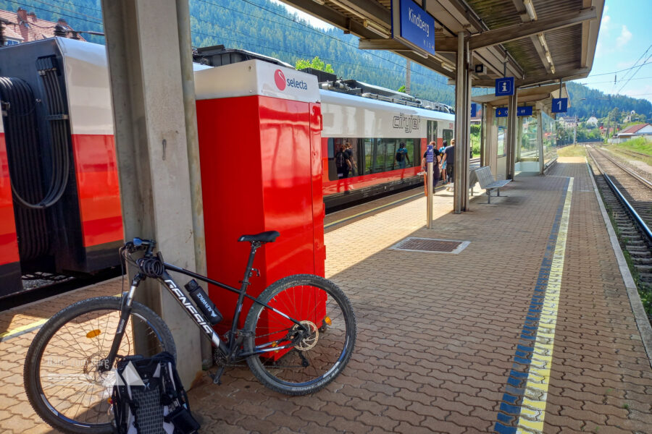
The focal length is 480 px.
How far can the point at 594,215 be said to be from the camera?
34.0ft

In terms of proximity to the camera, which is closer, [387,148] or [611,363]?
[611,363]

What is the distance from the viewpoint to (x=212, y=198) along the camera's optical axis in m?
3.59

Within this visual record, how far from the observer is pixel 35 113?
5.64 metres

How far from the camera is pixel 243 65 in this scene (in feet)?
10.8

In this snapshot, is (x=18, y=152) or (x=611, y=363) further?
(x=18, y=152)

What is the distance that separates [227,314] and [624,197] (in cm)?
1455

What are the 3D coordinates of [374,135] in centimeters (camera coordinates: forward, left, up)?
(1369, -139, 232)

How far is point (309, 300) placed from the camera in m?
3.80

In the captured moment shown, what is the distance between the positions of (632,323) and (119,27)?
15.8ft

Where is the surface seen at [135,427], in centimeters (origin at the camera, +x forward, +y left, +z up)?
(241, 95, -106)

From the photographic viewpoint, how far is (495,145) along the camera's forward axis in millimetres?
18125

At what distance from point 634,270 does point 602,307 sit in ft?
7.30

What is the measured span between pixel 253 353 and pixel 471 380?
155 centimetres

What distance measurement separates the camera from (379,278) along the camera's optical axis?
19.7 feet

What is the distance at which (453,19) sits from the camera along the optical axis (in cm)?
980

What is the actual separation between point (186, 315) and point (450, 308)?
273 cm

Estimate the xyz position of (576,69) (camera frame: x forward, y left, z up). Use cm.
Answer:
(1662, -867, 513)

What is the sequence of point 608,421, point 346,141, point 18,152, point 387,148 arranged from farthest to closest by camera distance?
point 387,148 > point 346,141 > point 18,152 > point 608,421

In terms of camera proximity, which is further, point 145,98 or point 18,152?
point 18,152

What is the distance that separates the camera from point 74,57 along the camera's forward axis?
5426 millimetres

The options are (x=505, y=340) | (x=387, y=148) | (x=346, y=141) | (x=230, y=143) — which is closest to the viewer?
(x=230, y=143)

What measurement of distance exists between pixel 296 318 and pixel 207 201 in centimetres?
112
